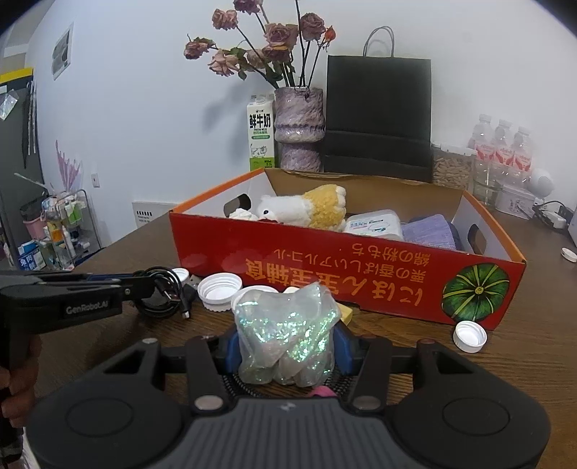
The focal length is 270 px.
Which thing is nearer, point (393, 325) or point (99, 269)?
point (393, 325)

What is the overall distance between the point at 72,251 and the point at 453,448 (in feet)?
6.277

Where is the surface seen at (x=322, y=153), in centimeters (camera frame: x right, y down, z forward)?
(9.1, -28.9, 67.9)

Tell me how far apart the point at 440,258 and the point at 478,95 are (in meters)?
0.647

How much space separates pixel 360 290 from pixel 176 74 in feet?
3.384

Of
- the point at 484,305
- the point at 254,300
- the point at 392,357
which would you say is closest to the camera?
the point at 392,357

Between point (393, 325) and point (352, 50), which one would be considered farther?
point (352, 50)

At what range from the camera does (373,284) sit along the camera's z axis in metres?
0.205

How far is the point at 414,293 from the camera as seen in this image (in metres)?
0.195

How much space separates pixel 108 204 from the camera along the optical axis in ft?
4.191

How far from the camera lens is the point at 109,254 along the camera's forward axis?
34.0 centimetres

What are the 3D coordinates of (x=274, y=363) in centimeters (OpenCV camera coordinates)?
(-0.7, 4.7, 11.6)

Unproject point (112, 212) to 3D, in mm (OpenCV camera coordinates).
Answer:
(-1024, -279, 1295)

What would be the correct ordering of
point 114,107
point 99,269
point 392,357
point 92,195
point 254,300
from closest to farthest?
1. point 392,357
2. point 254,300
3. point 99,269
4. point 114,107
5. point 92,195

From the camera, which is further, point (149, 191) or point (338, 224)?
point (149, 191)

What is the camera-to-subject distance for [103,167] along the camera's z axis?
116.1 cm

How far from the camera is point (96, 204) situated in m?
1.335

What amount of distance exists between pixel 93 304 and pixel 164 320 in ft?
0.329

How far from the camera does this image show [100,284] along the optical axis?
13.8cm

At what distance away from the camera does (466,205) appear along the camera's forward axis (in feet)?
1.010

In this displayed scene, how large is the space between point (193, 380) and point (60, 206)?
5.691ft

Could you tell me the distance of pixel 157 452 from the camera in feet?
0.120

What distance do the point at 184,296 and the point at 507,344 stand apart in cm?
29.5
